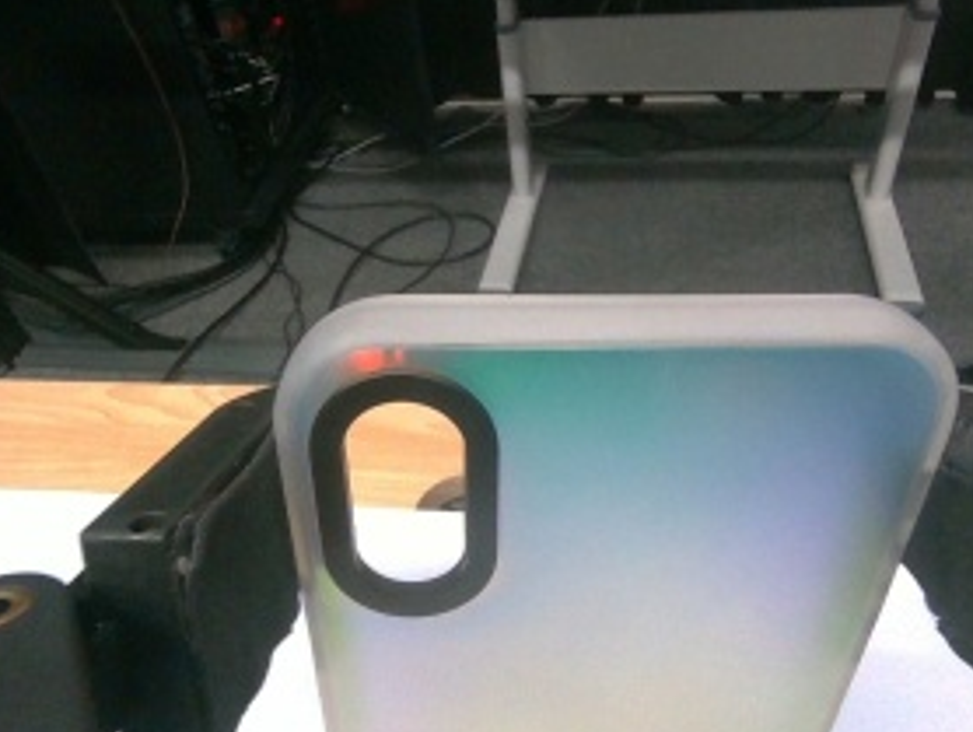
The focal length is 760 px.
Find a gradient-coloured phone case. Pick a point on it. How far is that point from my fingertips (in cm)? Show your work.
Where the fingertips would meet: at (587, 431), depth: about 11.2 cm
Gradient-coloured phone case: at (705, 432), depth: about 7.5 cm
Forward = object depth - fingertip depth = 7.5 - 11.2 = -3.7 cm
Right of the fingertips: about 0.9 cm
Down from the fingertips: about -0.2 cm
Straight-line distance = sqrt(forward^2 + right^2 + down^2) = sqrt((-3.7)^2 + 0.9^2 + (-0.2)^2) = 3.8 cm
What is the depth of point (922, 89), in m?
1.896
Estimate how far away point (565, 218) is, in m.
1.682
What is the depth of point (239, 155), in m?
1.608
